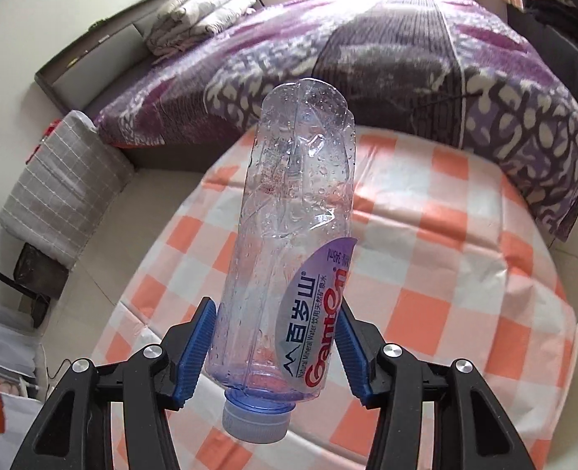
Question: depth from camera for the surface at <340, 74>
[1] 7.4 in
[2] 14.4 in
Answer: [2]

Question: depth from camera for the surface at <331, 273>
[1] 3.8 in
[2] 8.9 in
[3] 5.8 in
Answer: [1]

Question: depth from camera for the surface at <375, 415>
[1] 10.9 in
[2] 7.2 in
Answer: [2]

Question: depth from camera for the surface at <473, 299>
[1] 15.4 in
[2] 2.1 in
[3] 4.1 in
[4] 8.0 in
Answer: [4]

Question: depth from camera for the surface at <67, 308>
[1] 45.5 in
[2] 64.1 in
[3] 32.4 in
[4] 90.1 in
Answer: [3]

